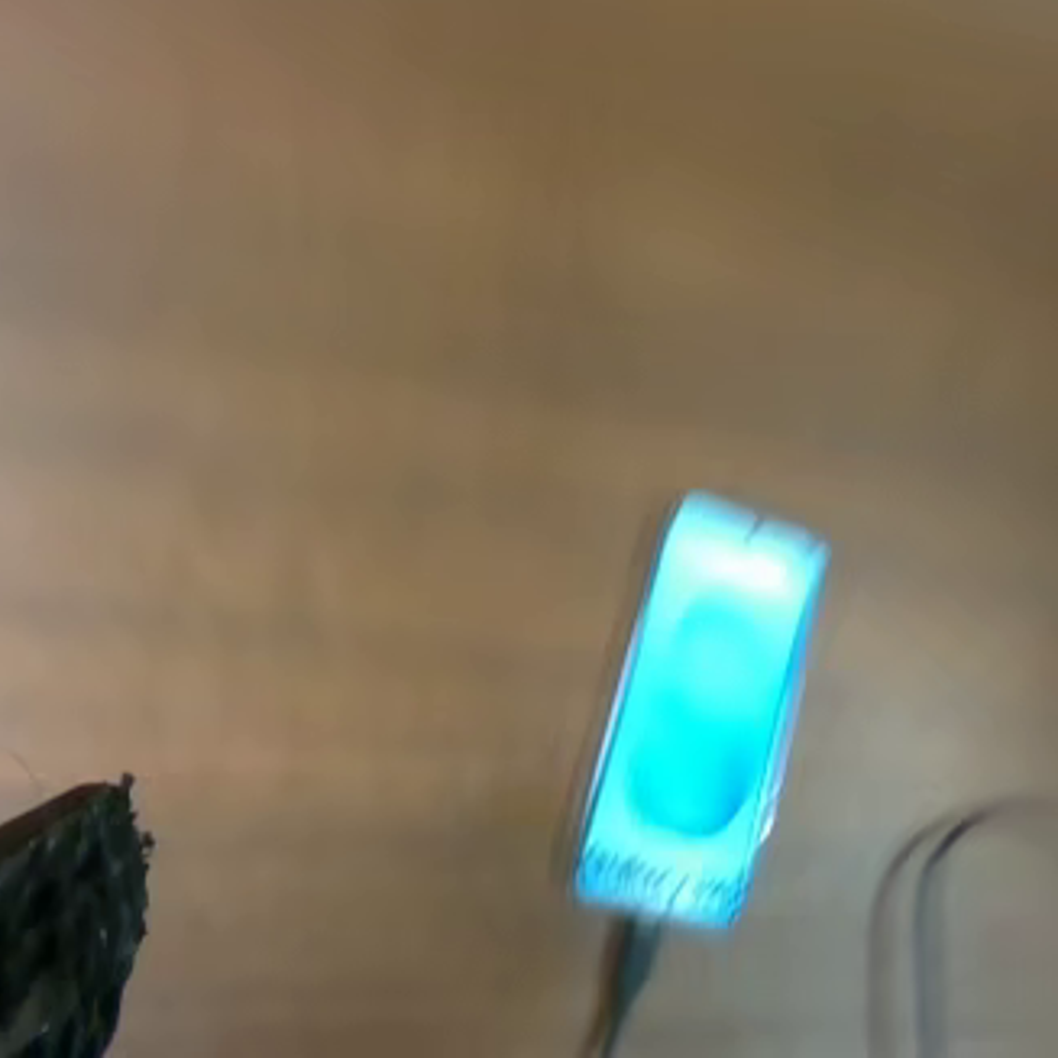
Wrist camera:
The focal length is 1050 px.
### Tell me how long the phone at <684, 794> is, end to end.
Around 16.0 cm, longest side.

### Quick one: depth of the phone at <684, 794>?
The camera is 39.7 cm from the phone at <684, 794>.

